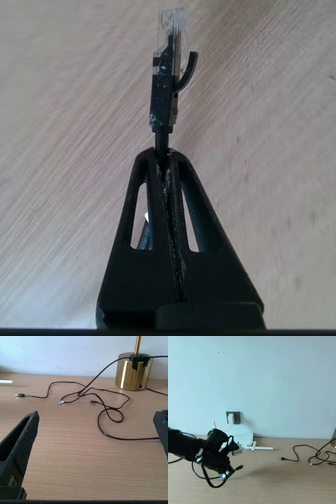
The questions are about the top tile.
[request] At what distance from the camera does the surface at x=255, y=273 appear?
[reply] roughly 16.8 cm
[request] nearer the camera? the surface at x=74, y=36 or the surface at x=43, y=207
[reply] the surface at x=74, y=36
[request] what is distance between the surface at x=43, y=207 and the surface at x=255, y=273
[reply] roughly 12.0 cm
